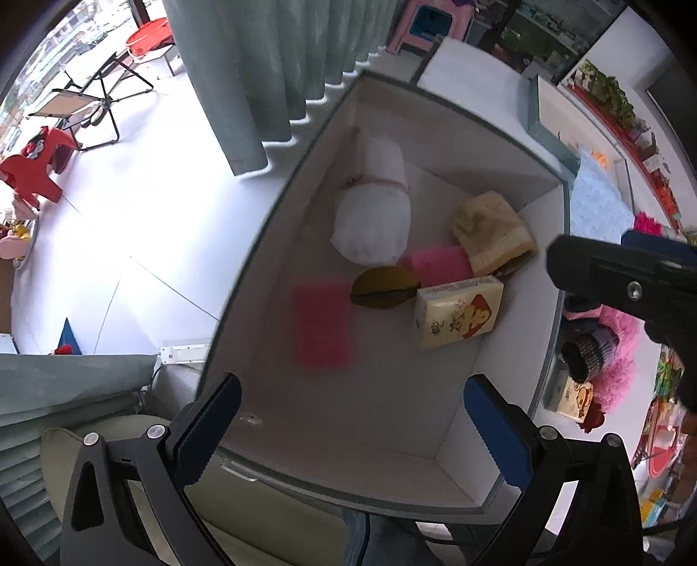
Prompt: How far does the white box at <270, 226> lie from the point of view of this shot (centimeters)? No need to be exact.
Response: 14

Prompt: Tell me the distance between the camera and the pink sponge at <438, 265>. Answer in centimeters. No need to be exact.
Response: 21

Prompt: which is nearer, the dark yellow disc at <385, 287> or pixel <289, 188>
Response: pixel <289, 188>

Prompt: Which object has the greater depth, pixel <188, 200> or pixel <373, 408>?
Response: pixel <188, 200>

Prompt: What's the camera depth reading for pixel <172, 354> (centimeters)? No need to be exact.
Response: 67

Prompt: Quick one: depth of pixel <316, 142> (centimeters)? No need to be exact.
Response: 14

